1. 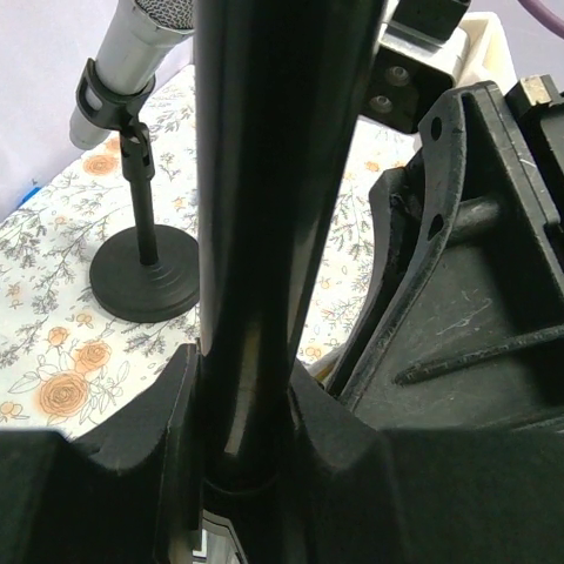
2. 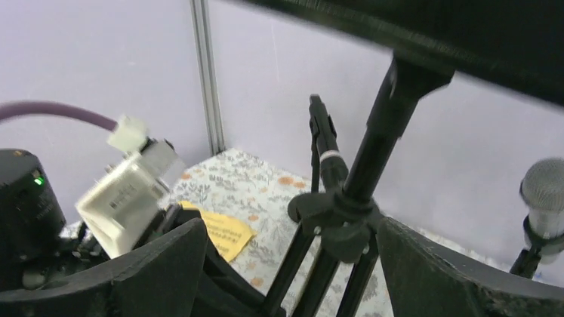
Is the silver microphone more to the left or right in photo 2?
Right.

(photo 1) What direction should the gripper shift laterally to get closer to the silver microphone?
Left.

